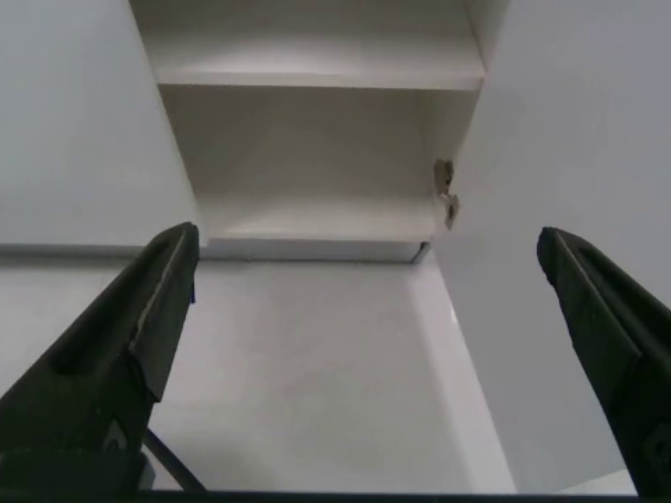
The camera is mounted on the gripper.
the spot at pixel (466,309) camera distance:
0.661 metres
spatial distance the spot at pixel (37,228) to the spot at pixel (231,24):
0.485 metres
spatial distance the spot at pixel (463,120) to the spot at pixel (376,284):
0.330 metres
the spot at pixel (343,78)/the spot at pixel (326,442) farther from lens:
the spot at pixel (326,442)
closer one (the spot at pixel (376,284), the spot at pixel (231,24)):
the spot at pixel (231,24)
camera-to-spot at pixel (37,228) distance:
0.773 metres
